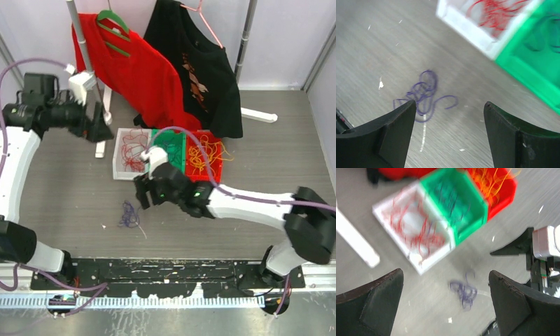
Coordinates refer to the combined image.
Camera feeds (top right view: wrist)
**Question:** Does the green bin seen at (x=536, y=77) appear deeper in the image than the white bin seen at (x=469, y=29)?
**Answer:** No

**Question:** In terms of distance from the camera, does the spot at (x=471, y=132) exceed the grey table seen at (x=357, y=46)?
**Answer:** No

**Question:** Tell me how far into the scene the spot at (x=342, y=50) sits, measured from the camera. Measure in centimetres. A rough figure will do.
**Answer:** Roughly 32 cm

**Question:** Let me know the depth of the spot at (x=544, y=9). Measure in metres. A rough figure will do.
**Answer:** Roughly 0.17 m

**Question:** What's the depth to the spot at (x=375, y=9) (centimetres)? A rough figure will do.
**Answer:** Roughly 31 cm

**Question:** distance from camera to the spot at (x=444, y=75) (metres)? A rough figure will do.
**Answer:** Roughly 0.27 m

